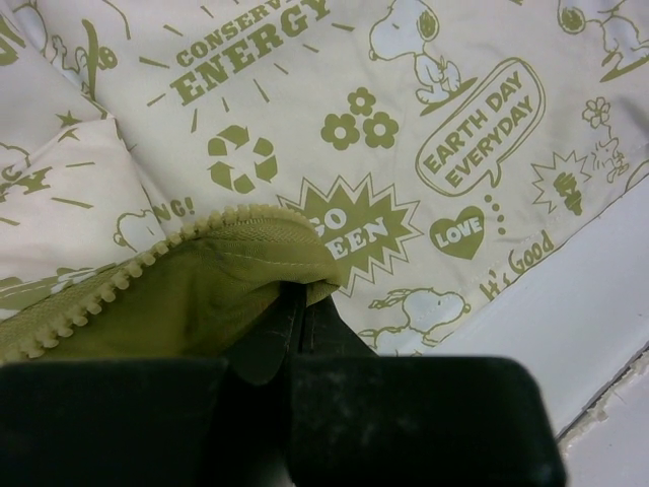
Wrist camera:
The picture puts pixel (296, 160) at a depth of 0.179 m.
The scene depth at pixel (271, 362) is 0.078 m.
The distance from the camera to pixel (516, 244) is 0.203 m.
